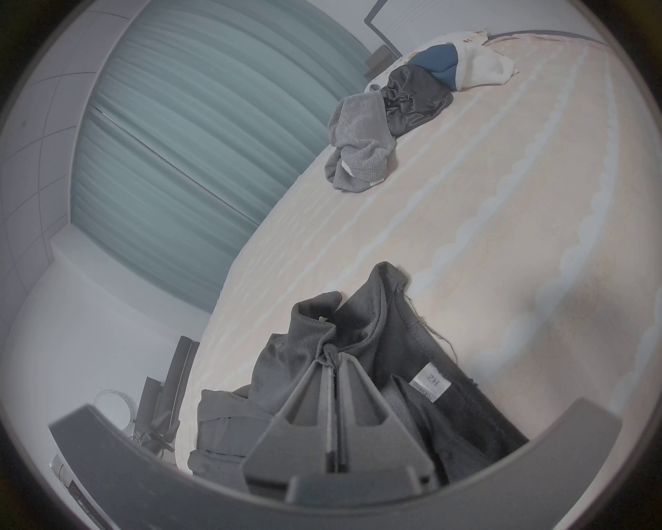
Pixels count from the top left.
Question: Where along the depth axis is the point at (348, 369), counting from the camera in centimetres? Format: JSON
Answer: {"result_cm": 7.1}

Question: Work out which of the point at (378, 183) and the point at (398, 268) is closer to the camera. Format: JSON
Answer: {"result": "point at (398, 268)"}

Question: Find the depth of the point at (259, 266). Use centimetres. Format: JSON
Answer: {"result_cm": 55.1}

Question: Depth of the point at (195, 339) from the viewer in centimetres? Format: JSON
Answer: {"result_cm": 184.9}

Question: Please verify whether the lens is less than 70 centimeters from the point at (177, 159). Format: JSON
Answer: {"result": false}

